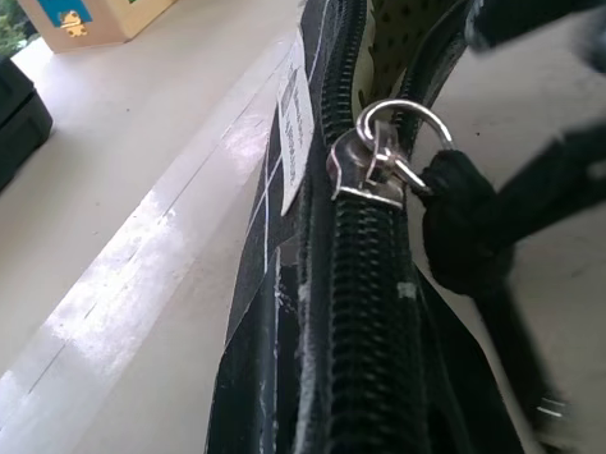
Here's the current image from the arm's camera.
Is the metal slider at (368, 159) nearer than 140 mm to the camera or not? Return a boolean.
true
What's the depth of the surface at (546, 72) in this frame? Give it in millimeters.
about 223 mm
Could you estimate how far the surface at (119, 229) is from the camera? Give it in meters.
about 0.229 m
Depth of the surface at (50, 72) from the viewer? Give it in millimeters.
about 404 mm
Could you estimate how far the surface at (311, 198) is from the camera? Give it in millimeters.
about 70 mm
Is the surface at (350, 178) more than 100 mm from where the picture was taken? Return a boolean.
false
